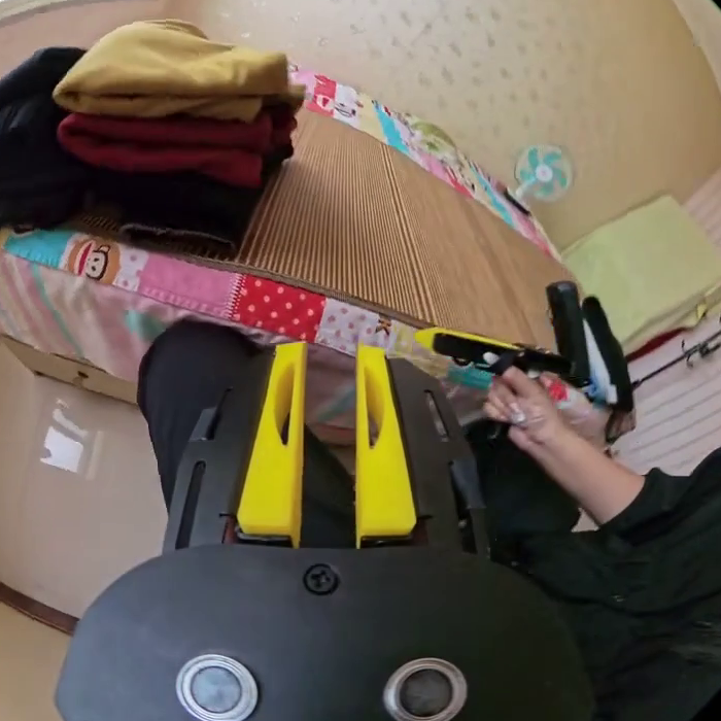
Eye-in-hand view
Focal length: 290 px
Pixel column 95, row 256 lies at roughly 26.8 cm from the camera.
Measured from the camera, pixel column 101, row 453 is 60.5 cm away.
Looking through the camera, pixel column 426, row 362 is about 48.6 cm away.
In camera coordinates, pixel column 385, row 104 has a depth of 139.9 cm.
Checking pixel column 332, row 197 against pixel column 105, row 300, the farther from the camera turns out to be pixel column 332, row 197.
Along the camera's viewing axis, pixel column 142, row 487 is 63.5 cm out.
